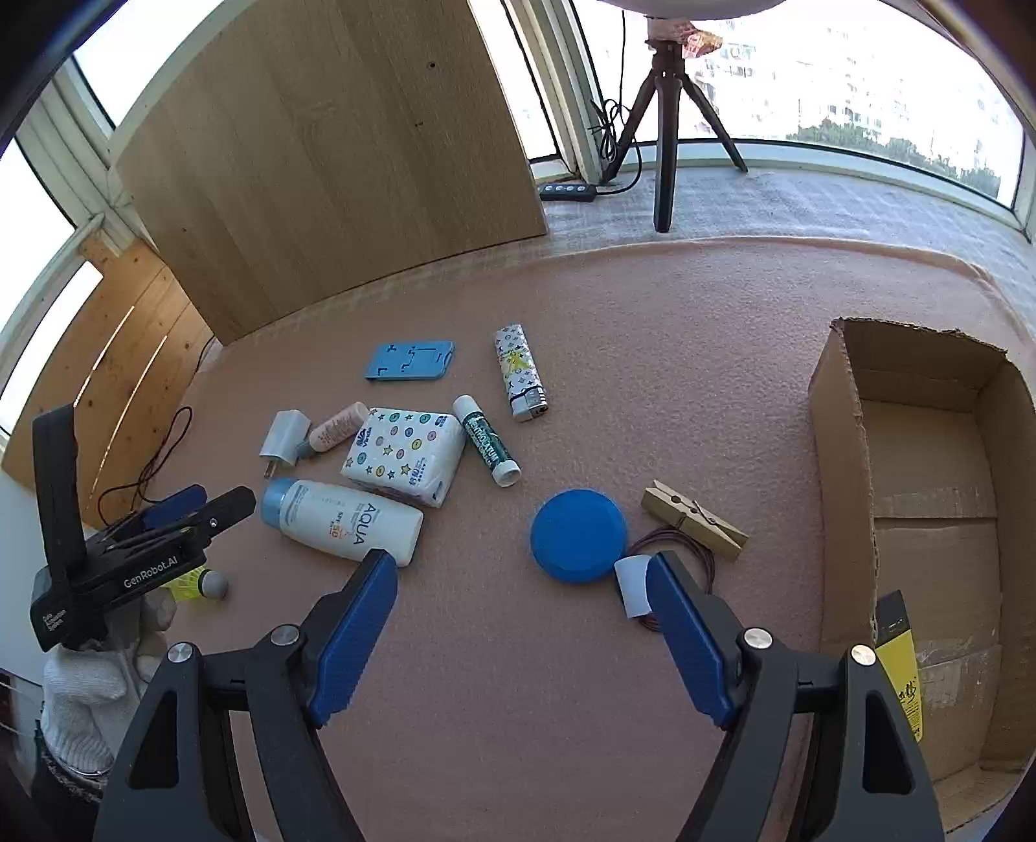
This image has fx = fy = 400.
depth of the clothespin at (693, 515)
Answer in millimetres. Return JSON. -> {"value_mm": 182}
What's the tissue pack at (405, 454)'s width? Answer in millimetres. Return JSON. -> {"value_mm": 54}
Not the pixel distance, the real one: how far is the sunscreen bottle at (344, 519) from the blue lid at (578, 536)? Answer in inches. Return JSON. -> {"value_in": 5.7}
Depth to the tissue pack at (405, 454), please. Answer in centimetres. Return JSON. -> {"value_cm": 23.6}
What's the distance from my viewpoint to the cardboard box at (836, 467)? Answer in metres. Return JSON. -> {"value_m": 0.150}
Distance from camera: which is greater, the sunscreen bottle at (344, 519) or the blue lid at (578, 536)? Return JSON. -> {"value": "sunscreen bottle"}
